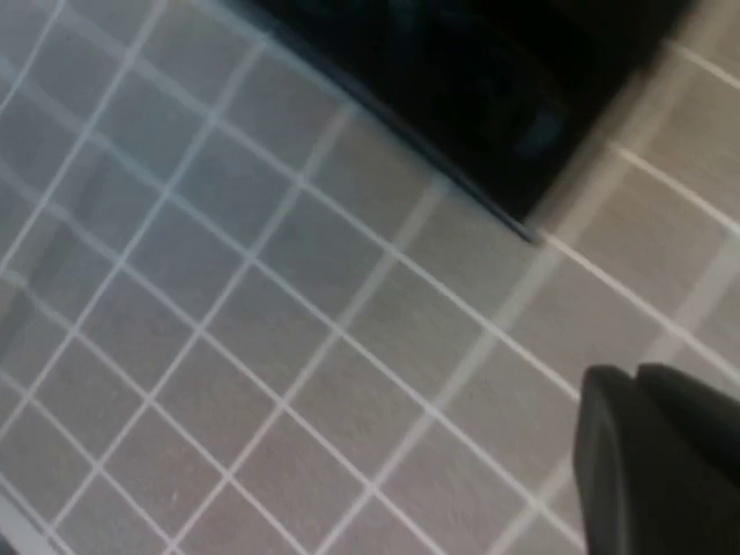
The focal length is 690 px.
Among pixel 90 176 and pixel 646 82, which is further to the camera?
pixel 90 176

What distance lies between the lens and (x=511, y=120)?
0.25 metres

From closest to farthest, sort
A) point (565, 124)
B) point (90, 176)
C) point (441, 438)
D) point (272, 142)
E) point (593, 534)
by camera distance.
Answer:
point (593, 534) → point (565, 124) → point (441, 438) → point (272, 142) → point (90, 176)

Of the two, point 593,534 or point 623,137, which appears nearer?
point 593,534

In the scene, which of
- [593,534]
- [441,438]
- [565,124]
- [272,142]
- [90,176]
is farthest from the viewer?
[90,176]

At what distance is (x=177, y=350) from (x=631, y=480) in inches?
9.61

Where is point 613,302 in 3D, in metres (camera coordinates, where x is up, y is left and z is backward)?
(-0.006, -0.091, -0.252)

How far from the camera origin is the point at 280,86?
290 mm

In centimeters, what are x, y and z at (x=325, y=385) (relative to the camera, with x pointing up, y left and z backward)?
(-4.1, 1.4, -28.0)

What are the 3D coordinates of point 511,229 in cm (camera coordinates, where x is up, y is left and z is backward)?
(2.1, -5.7, -26.2)

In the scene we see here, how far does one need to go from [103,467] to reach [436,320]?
0.16 m

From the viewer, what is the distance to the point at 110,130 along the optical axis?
1.019 ft

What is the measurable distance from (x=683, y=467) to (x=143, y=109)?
279mm

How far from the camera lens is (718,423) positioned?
0.305 ft

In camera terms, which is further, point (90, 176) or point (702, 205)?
point (90, 176)

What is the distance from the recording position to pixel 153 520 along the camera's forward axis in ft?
0.98

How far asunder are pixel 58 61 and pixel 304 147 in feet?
0.42

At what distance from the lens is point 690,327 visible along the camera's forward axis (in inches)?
9.63

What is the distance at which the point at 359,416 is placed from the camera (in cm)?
27.6

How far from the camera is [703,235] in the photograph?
0.803 feet

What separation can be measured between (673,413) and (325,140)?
21.0cm

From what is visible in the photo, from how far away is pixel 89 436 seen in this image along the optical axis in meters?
0.31

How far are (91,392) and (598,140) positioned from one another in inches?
9.22
